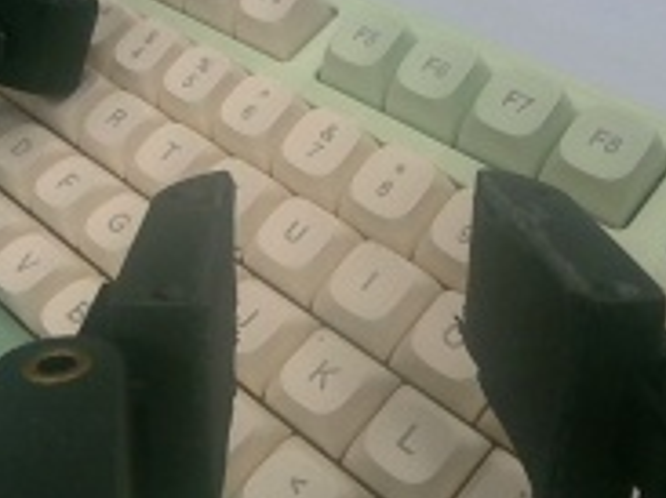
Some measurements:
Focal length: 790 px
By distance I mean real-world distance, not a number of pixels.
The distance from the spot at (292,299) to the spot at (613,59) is twelve centimetres.
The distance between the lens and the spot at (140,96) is nineteen centimetres.
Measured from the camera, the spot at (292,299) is fifteen centimetres away.
